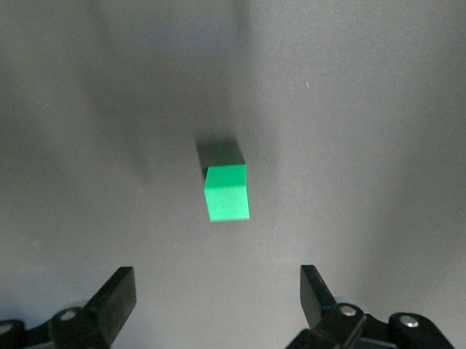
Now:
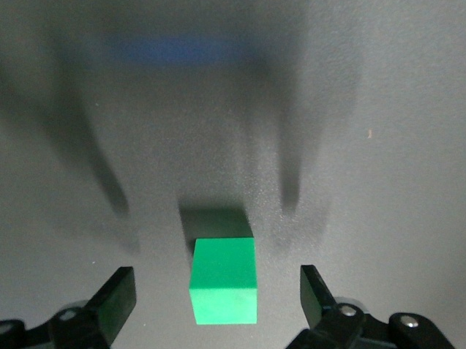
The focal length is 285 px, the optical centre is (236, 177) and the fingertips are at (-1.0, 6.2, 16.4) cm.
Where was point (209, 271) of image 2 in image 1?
[216, 180]
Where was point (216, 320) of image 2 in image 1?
[223, 216]
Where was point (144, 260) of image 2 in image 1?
[172, 185]
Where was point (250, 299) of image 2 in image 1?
[243, 196]
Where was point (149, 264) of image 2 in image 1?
[176, 187]
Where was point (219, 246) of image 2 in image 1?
[223, 169]
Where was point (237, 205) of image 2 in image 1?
[233, 139]
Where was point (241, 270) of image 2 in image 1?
[237, 180]
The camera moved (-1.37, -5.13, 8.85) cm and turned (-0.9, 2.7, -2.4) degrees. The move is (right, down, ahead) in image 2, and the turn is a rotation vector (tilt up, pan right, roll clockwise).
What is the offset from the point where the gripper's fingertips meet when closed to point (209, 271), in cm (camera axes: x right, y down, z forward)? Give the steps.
In image 1: (216, 180)
Lens distortion: small
Corrected for the turn = (216, 180) rotated by (0.9, -2.7, 2.4) degrees = (202, 174)
Disparity in y = 174 − 271 = -97 px
Pixels from centre = 174 − 177 = -3 px
Depth = (focal length × move down − pixels from centre × move ahead) / disparity = (285 × (-5.13) − (-3) × 8.85) / (-97) = (-1462.05 − (-26.55)) / (-97) = -1435.5 / (-97) = 14.8 cm
Right of the camera = (x − centre x) × depth / focal length = (209 − 236) × 14.8 / 285 = -1.4 cm
Down from the camera = (y − centre y) × depth / focal length = (271 − 177) × 14.8 / 285 = 4.9 cm
Offset = (right, down, depth) − fingertips = (-1.4, 4.9, 14.8) − (-1.0, 6.2, 16.4) = (-0.4, -1.3, -1.6) cm
Would closing now pinch that exact spot? maybe
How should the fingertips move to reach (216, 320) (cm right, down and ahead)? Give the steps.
In image 1: (223, 216)
Lens distortion: small
Corrected for the turn = (223, 216) rotated by (0.9, -2.7, 2.4) degrees = (208, 211)
Disparity in y = 211 − 320 = -109 px
Pixels from centre = 211 − 177 = 34 px
Depth = (focal length × move down − pixels from centre × move ahead) / disparity = (285 × (-5.13) − 34 × 8.85) / (-109) = (-1462.05 − 300.9) / (-109) = -1762.95 / (-109) = 16.2 cm
Right of the camera = (x − centre x) × depth / focal length = (216 − 236) × 16.2 / 285 = -1.1 cm
Down from the camera = (y − centre y) × depth / focal length = (320 − 177) × 16.2 / 285 = 8.1 cm
Offset = (right, down, depth) − fingertips = (-1.1, 8.1, 16.2) − (-1.0, 6.2, 16.4) = (-0.1, 1.9, -0.2) cm
Would closing now pinch that exact spot? no
